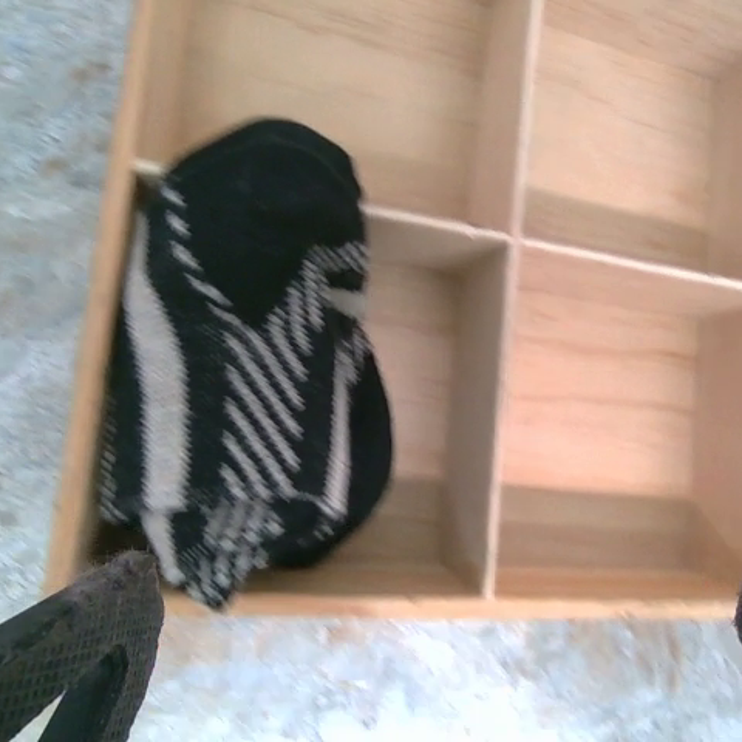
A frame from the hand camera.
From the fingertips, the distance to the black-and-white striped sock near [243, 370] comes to 83 millimetres.
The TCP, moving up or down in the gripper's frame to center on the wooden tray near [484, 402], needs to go 24 millimetres down.
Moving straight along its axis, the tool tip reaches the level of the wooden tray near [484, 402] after 97 millimetres.
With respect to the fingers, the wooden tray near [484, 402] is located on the right.
